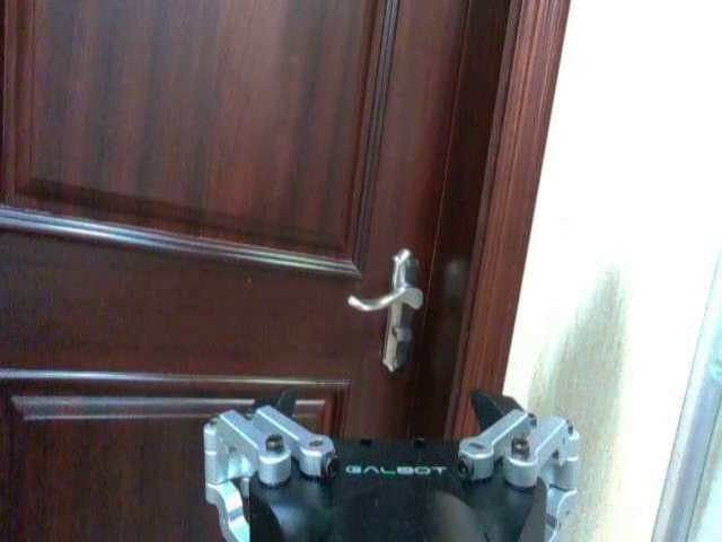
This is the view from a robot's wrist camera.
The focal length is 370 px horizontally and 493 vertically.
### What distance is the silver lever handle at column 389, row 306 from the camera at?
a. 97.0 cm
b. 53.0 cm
b

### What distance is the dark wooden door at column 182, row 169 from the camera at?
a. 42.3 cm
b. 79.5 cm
a

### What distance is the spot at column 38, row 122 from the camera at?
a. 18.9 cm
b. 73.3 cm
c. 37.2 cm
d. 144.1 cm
c

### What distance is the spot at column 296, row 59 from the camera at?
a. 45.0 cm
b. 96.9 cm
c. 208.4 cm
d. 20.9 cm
a

